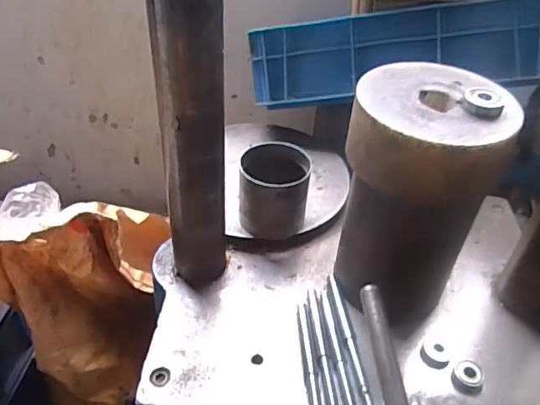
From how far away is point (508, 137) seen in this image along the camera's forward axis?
0.424m

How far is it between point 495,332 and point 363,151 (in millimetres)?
276

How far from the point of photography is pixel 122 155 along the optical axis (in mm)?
1237

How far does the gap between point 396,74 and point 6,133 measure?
42.22 inches

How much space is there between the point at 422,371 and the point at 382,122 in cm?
27.7

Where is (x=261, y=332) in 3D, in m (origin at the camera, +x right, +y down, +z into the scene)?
(-0.010, 0.145, 0.556)

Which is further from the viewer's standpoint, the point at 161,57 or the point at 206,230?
the point at 206,230

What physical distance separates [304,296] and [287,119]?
0.642m

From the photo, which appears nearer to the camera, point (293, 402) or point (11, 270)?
point (293, 402)

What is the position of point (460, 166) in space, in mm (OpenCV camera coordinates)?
(159, -30, 420)

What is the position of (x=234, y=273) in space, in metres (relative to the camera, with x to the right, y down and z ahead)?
(-0.044, 0.088, 0.617)

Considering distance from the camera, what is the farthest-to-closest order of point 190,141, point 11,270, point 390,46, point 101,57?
1. point 101,57
2. point 390,46
3. point 11,270
4. point 190,141

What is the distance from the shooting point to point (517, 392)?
523mm

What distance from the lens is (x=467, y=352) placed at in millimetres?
548

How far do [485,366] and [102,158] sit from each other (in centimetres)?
100.3

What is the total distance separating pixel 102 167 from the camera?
4.157 ft

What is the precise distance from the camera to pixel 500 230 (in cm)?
69.1

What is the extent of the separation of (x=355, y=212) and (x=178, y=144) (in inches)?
7.87

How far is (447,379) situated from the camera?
52.8cm

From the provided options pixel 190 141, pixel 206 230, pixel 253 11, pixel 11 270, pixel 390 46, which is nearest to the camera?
pixel 190 141

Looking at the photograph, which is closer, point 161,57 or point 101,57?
point 161,57

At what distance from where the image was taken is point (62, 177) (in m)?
1.288

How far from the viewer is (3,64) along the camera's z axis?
109.4 cm
